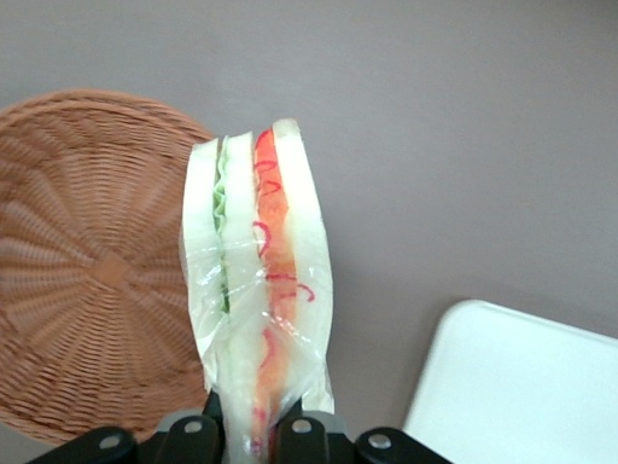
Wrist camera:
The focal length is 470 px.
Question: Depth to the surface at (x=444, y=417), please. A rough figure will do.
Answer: Around 18 inches.

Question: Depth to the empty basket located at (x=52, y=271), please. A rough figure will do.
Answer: Around 16 inches.

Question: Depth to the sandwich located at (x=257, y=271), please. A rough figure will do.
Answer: Around 6 inches.

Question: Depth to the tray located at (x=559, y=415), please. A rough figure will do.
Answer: Around 18 inches.

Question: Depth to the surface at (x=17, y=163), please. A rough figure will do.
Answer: Around 15 inches.

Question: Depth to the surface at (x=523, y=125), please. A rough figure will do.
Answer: Around 17 inches.

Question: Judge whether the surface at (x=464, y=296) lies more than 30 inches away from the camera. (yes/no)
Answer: No.

